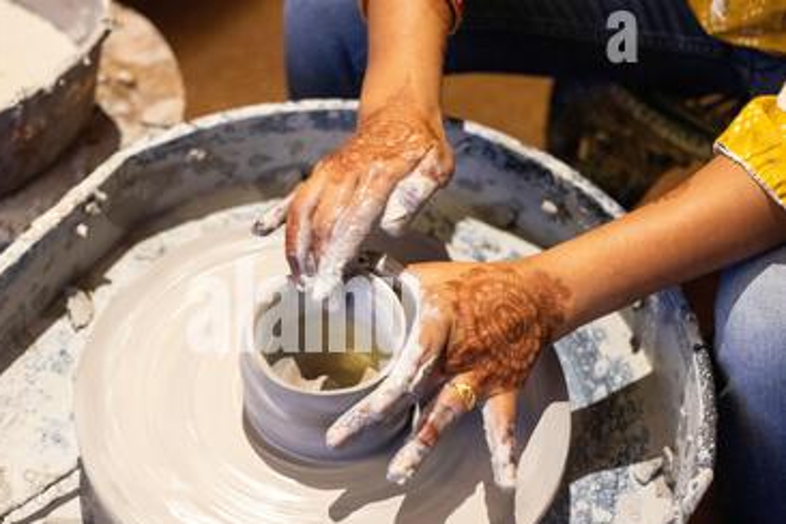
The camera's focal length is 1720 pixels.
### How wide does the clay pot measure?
0.11 m

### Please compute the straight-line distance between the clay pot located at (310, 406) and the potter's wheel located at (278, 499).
0.07 m

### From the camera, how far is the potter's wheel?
1.01 m

